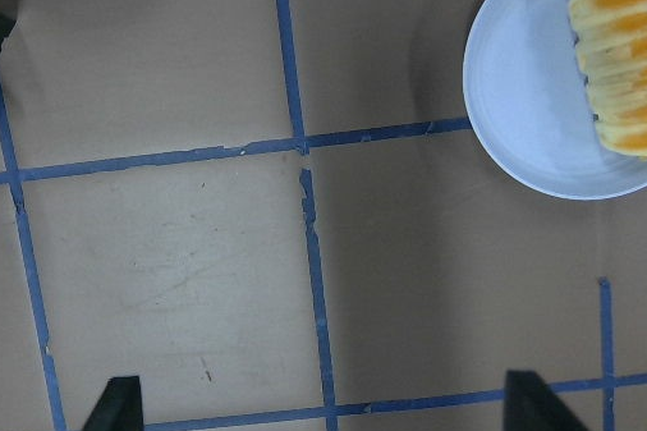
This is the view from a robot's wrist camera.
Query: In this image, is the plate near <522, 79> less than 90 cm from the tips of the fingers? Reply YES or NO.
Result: YES
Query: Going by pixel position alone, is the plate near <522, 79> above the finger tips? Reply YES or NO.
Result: YES
